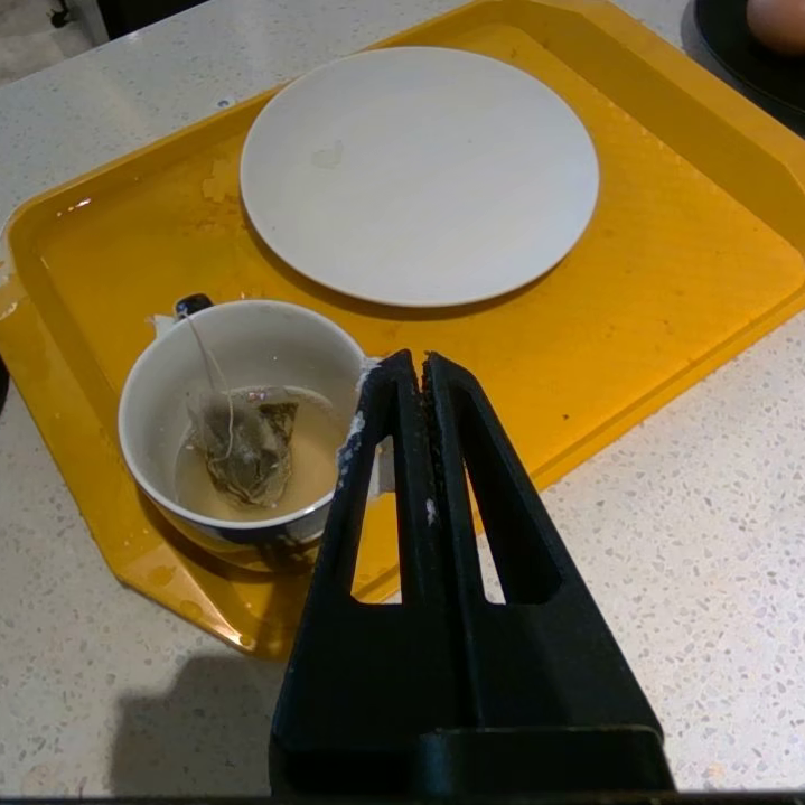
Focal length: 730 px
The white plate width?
20.0 cm.

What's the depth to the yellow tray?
40.4 cm.

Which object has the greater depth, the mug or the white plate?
The white plate.

